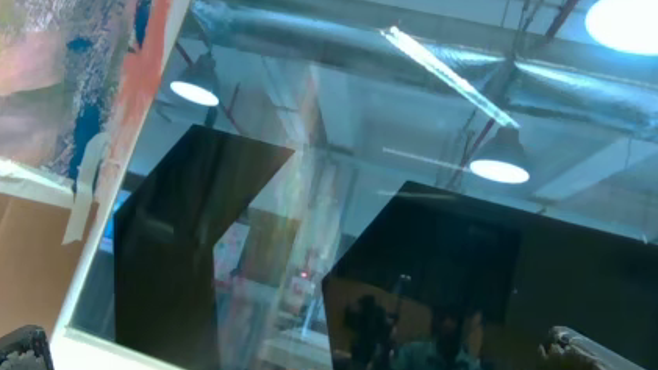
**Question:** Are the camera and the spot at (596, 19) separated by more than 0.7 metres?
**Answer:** Yes

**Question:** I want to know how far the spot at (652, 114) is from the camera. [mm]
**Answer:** 936 millimetres

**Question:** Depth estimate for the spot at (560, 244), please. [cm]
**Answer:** 88.5 centimetres

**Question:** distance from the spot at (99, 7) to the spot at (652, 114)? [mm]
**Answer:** 958 millimetres

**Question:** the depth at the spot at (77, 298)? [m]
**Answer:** 0.904 metres

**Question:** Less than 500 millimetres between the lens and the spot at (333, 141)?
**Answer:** No

